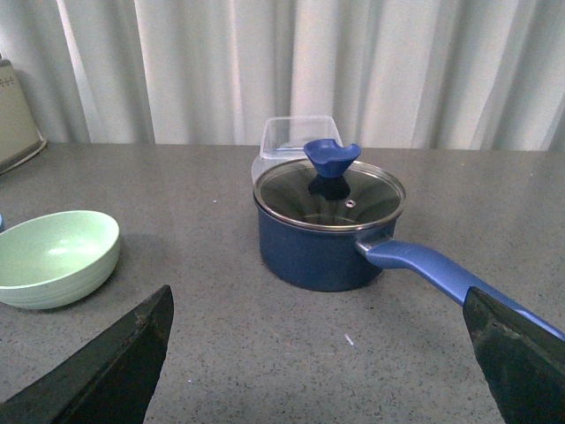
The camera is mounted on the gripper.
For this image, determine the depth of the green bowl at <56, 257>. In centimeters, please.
40.6
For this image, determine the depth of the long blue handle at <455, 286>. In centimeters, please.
24.2
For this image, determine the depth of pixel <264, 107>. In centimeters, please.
73.4
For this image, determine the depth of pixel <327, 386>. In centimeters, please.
28.3
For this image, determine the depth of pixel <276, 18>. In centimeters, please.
65.4
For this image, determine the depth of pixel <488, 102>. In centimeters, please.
69.7
